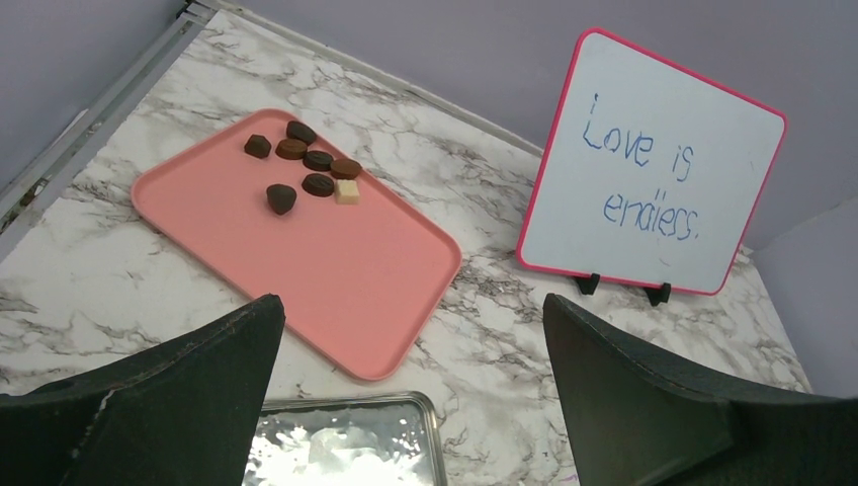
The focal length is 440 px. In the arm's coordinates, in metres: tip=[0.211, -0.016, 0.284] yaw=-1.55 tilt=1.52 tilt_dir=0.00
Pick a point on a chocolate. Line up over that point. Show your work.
Chocolate: at (317, 184)
Where the gripper would land: (276, 460)
Error right in the picture ≈ -0.015 m (measured in the arm's xy plane; from this camera angle, the point appears right of the landing spot)
Error up in the picture ≈ 0.282 m
Picture right, in the arm's axes = (cos(yaw), sin(yaw)) = (cos(-1.55), sin(-1.55)) = (0.021, -1.000)
Picture up, in the arm's axes = (-sin(yaw), cos(yaw)) = (1.000, 0.021)
Move = error right * picture right + error up * picture up = -0.015 * (0.021, -1.000) + 0.282 * (1.000, 0.021) = (0.282, 0.021) m
Goal = tip + move = (0.211, -0.016) + (0.282, 0.021) = (0.493, 0.005) m
Distance to move = sqrt(0.282^2 + 0.021^2) = 0.283 m
Lined up to begin with (within 0.02 m)? 0.283 >= 0.02, so no
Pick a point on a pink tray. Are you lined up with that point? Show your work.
Pink tray: at (358, 263)
Where the gripper would land: (276, 460)
Error right in the picture ≈ 0.047 m
Error up in the picture ≈ 0.202 m
Picture right, in the arm's axes = (cos(yaw), sin(yaw)) = (cos(-1.55), sin(-1.55)) = (0.021, -1.000)
Picture up, in the arm's axes = (-sin(yaw), cos(yaw)) = (1.000, 0.021)
Move = error right * picture right + error up * picture up = 0.047 * (0.021, -1.000) + 0.202 * (1.000, 0.021) = (0.203, -0.043) m
Goal = tip + move = (0.211, -0.016) + (0.203, -0.043) = (0.414, -0.059) m
Distance to move = sqrt(0.203^2 + (-0.043)^2) = 0.208 m
Lined up (within 0.02 m)? 0.208 >= 0.02, so no
